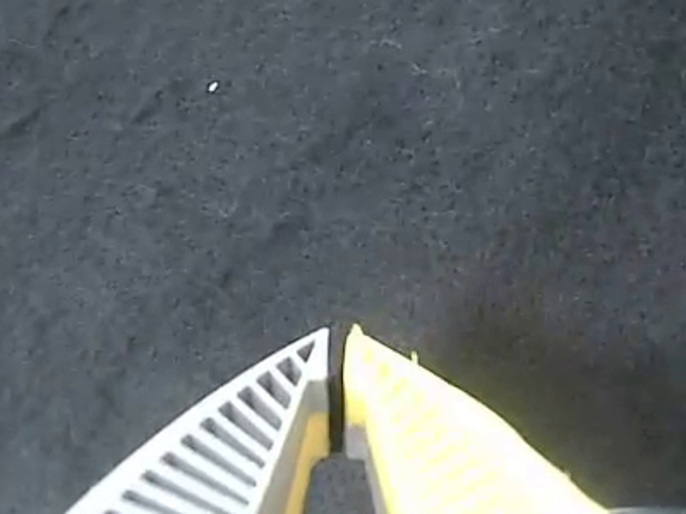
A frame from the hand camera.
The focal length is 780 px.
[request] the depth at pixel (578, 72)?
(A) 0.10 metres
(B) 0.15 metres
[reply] (B)
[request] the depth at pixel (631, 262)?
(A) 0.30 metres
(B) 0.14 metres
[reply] (B)
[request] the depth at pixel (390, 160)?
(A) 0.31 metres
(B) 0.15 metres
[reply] (B)
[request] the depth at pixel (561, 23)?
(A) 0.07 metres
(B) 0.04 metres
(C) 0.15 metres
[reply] (C)
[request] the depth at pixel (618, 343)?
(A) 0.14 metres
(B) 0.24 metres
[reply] (A)
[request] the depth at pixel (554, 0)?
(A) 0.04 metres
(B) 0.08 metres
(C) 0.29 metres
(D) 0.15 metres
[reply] (D)
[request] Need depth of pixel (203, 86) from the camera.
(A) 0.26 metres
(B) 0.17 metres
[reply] (B)
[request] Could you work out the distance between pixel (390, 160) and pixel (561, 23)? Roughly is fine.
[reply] 0.04 metres.
